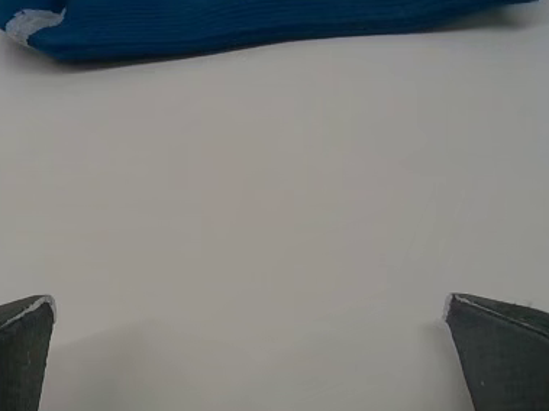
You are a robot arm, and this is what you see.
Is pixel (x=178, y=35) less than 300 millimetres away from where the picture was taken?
Yes.
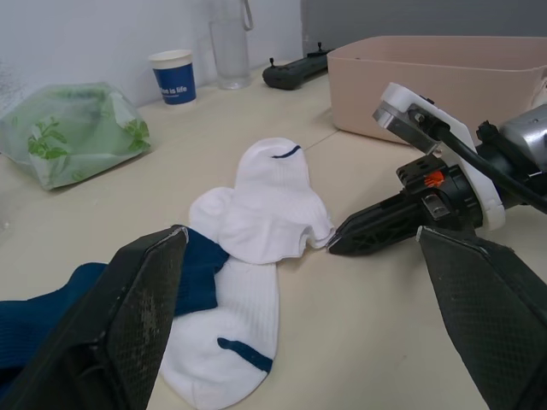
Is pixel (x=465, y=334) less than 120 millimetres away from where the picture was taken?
Yes.
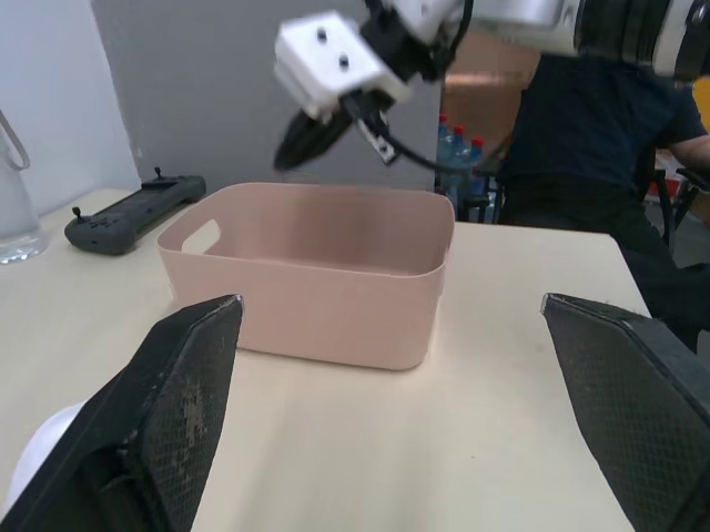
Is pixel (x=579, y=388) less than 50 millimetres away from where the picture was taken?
No.
